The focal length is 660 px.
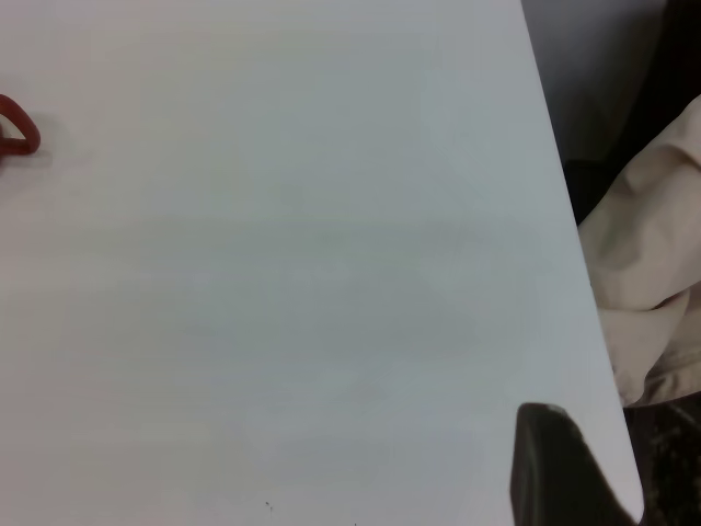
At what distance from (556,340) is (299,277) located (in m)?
0.204

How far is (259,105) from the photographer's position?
0.606 metres

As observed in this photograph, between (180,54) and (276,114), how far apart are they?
0.378 feet

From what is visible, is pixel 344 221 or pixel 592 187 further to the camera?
pixel 592 187

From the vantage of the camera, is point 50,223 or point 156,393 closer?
point 156,393

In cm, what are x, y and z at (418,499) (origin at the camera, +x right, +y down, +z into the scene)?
(5.0, 15.5, 45.1)

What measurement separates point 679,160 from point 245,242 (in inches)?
22.34

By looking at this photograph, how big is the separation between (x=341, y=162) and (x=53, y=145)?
0.245 m

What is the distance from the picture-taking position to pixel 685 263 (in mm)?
800

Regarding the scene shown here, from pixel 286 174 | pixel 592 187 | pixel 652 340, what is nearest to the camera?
pixel 286 174

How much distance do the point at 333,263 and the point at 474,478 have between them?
0.192 m

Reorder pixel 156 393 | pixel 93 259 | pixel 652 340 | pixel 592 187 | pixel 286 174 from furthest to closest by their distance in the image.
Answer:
1. pixel 592 187
2. pixel 652 340
3. pixel 286 174
4. pixel 93 259
5. pixel 156 393

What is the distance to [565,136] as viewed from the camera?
1.229 meters

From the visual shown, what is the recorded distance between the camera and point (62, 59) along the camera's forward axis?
61.8 cm

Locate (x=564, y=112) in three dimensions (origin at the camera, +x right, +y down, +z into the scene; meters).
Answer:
(0.387, -0.276, 1.181)

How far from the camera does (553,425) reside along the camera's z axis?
0.113 metres

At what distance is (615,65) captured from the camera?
108.7cm

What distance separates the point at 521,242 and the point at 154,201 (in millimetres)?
305

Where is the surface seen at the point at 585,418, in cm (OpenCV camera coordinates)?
(17.4, 10.8, 48.5)

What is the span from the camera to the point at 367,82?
0.627 m

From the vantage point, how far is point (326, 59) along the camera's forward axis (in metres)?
0.638

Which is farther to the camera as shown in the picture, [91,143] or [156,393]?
[91,143]

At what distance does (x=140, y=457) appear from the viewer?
0.454 meters
